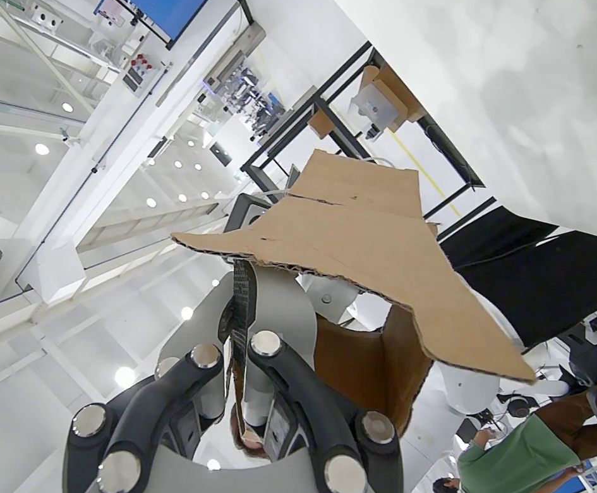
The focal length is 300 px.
how far past point (532,126) is point (209,178), depth-wise
=> 5.93 m
If I'm looking through this camera, how far away is point (185,152)?
=> 6.21 m
Give me the depth of point (277,295).
=> 0.10 m
What's the camera depth reading for point (225,461)?
=> 3.69 m
